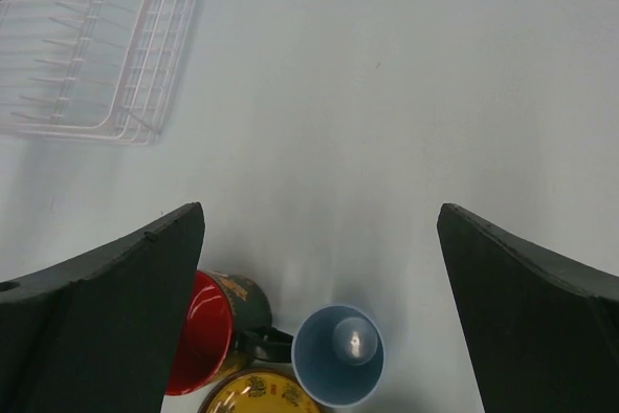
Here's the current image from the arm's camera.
### Turning the photo upside down by spinning it 180 degrees, on which side would the red mug near [208, 334] appear, right or left?
right

### If every pixel's y were replaced by height minus y, which side would the red mug near [208, 334] land on, right or left?
left

